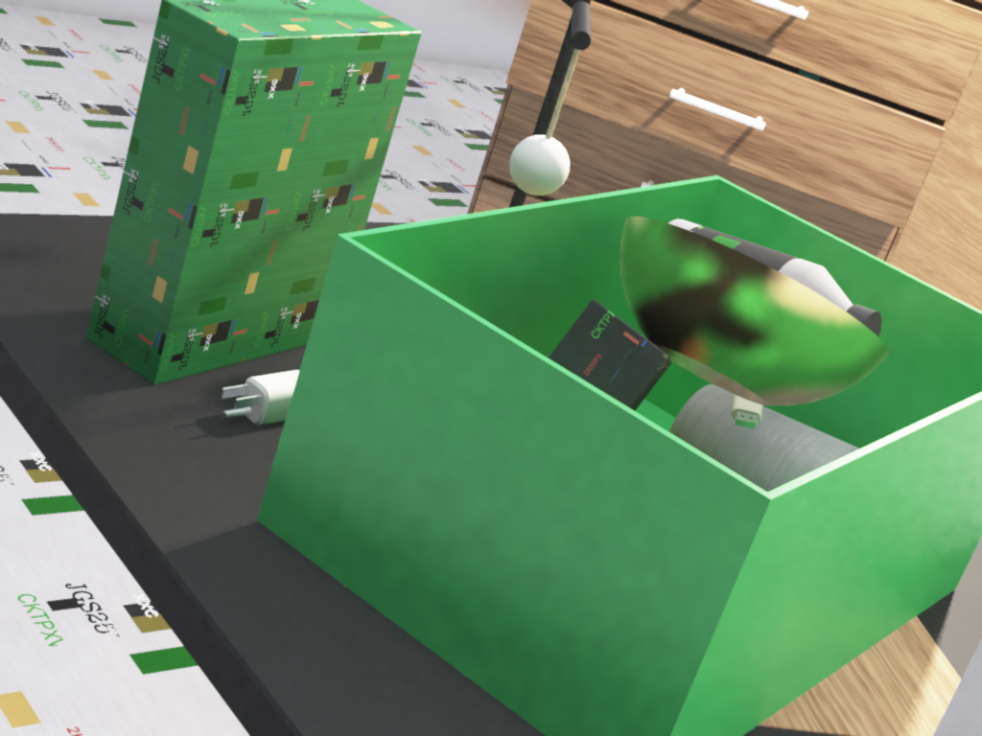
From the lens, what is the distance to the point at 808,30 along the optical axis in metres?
2.30

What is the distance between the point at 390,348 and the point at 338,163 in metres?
0.25

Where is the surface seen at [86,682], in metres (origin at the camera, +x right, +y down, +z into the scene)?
(-0.410, 0.320, 1.745)

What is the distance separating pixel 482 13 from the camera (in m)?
4.27

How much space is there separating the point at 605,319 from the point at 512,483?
9.2 cm

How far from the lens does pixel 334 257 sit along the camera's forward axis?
33.64 inches

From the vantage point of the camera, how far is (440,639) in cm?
85.4

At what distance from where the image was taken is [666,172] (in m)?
2.48

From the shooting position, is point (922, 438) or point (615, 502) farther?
point (922, 438)

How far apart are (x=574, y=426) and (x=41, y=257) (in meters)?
0.49

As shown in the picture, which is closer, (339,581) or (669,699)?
(669,699)

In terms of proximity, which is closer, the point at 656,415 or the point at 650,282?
the point at 650,282

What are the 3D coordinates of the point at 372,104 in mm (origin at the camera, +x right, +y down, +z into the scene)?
(-73, -162, 1060)

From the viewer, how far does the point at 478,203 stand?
2.57m

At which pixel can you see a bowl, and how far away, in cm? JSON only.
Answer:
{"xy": [740, 318], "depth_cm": 92.1}

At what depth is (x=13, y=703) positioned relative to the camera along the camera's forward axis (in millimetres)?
1683

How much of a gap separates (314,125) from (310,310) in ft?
0.47

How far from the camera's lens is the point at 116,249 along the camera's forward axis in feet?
3.33

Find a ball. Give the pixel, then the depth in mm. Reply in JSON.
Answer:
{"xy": [539, 165], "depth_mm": 1119}
